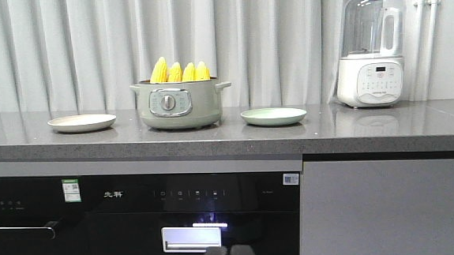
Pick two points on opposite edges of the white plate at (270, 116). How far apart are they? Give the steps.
Actual size ≈ 17.7 cm
Opposite edges: (242, 116), (304, 116)
Apparent size = 304 − 242 = 62 px
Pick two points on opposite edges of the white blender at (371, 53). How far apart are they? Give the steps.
Actual size ≈ 21.6 cm
Opposite edges: (341, 53), (401, 53)
Apparent size = 401 − 341 = 60 px
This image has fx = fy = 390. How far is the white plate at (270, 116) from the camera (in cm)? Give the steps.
Depth = focal length × actual size ÷ apparent size = 390 × 17.7 ÷ 62 = 111.3 cm
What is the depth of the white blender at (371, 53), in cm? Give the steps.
Depth = focal length × actual size ÷ apparent size = 390 × 21.6 ÷ 60 = 140.4 cm
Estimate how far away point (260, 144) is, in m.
0.97
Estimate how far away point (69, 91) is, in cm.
162.5
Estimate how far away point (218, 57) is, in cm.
153.4
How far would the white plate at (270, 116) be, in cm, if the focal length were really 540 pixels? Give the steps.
Depth = focal length × actual size ÷ apparent size = 540 × 17.7 ÷ 62 = 154.2 cm
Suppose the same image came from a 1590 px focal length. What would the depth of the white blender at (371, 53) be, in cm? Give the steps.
Depth = focal length × actual size ÷ apparent size = 1590 × 21.6 ÷ 60 = 572.4 cm
